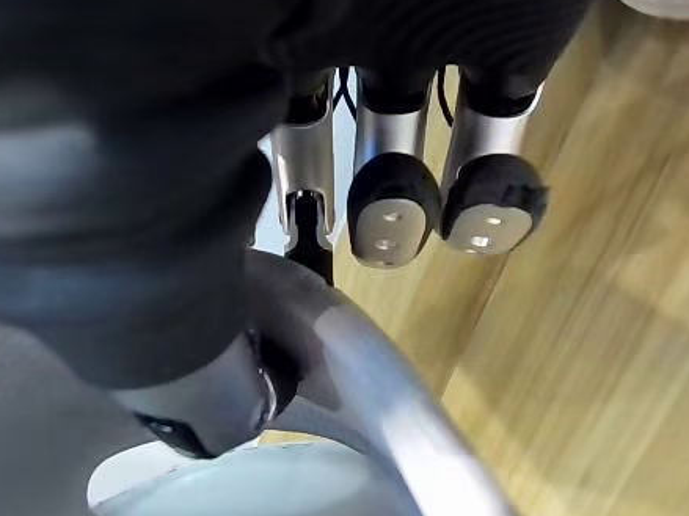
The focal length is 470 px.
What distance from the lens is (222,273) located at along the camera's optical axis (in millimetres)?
62

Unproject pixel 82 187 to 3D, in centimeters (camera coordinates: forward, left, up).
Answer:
(4.5, 2.5, 0.7)

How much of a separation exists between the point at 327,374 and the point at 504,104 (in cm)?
6.6

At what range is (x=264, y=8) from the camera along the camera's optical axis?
0.046 m

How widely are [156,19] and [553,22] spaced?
54mm

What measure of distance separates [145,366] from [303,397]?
0.049 meters

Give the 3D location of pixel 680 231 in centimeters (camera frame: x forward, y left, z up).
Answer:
(12.6, -8.9, 0.7)

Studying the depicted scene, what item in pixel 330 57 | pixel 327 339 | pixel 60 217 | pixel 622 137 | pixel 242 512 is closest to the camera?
pixel 60 217

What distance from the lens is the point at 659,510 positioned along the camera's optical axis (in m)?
0.116

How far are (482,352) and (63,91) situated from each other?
184mm

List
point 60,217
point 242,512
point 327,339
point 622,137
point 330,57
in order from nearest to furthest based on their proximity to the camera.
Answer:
1. point 60,217
2. point 330,57
3. point 327,339
4. point 242,512
5. point 622,137

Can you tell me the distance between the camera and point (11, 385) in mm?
93

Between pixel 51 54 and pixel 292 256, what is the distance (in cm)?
9.4

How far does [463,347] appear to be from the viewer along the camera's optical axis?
20.9 centimetres

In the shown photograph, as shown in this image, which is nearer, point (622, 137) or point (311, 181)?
point (311, 181)

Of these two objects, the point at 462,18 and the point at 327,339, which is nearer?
the point at 462,18

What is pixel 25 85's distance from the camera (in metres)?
0.039

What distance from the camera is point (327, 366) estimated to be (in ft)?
0.321

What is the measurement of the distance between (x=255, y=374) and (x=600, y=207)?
12.6 cm

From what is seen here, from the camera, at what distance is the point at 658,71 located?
0.139 m

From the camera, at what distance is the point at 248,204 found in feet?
0.198

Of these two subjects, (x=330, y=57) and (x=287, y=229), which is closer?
(x=330, y=57)

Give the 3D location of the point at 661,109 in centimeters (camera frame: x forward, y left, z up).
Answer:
(13.7, -9.3, 4.4)
